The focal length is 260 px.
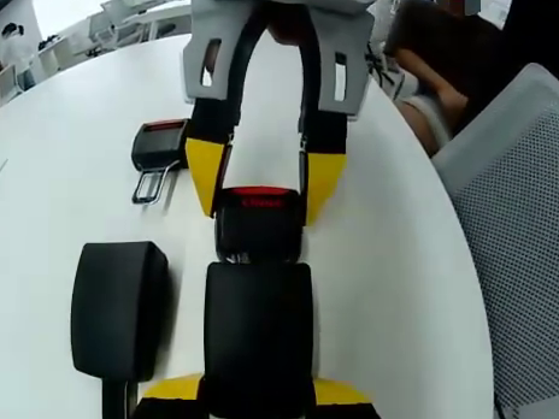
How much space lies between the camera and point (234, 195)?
0.487ft

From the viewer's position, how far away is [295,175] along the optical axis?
20.1cm

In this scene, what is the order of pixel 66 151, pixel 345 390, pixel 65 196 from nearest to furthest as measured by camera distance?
1. pixel 345 390
2. pixel 65 196
3. pixel 66 151

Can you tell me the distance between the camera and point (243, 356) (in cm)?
9.4

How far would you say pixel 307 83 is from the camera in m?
0.132

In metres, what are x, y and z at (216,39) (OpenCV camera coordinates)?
(-0.030, -0.095, 0.114)

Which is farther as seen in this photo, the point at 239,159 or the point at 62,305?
the point at 239,159

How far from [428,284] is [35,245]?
1.041 ft

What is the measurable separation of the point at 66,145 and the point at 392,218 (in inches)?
13.75

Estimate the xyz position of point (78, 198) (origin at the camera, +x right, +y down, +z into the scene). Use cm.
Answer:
(-17.4, -1.9, 17.4)

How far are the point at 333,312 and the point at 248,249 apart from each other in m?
0.062

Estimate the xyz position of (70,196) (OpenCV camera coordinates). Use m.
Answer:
(-0.186, -0.021, 0.175)

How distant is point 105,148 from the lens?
0.700ft

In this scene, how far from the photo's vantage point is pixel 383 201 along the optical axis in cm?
19.5

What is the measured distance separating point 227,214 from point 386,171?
151 mm

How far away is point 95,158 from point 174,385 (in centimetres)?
22.9

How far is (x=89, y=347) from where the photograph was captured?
0.088 m

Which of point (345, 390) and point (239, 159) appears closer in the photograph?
point (345, 390)

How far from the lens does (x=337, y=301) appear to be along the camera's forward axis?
143mm

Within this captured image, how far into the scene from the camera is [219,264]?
117mm

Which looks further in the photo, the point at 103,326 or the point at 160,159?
the point at 160,159

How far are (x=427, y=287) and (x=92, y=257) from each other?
21.6cm

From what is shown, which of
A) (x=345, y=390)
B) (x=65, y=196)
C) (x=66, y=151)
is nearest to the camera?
(x=345, y=390)
